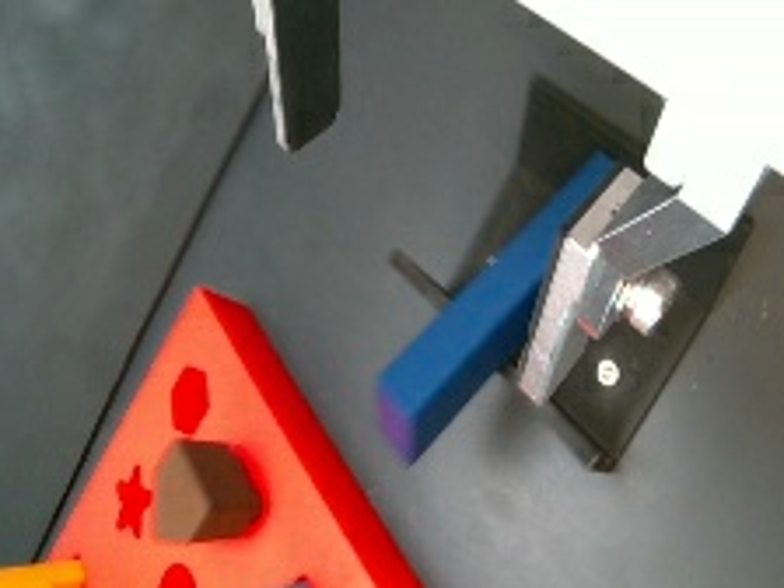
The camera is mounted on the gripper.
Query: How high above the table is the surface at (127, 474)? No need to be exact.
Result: 5 centimeters
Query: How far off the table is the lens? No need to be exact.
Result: 31 centimeters
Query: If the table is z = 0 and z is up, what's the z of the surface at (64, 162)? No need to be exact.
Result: 8 centimeters
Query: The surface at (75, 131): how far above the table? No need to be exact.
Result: 8 centimeters
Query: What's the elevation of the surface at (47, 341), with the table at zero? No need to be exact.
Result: 5 centimeters
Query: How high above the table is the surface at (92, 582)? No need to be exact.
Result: 5 centimeters
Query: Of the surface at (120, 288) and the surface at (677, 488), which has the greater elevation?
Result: the surface at (120, 288)
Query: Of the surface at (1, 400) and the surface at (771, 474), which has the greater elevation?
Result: the surface at (1, 400)
